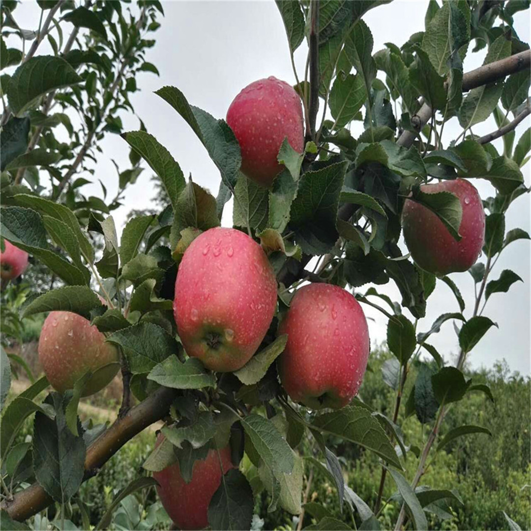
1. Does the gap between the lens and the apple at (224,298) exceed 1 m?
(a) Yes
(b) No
b
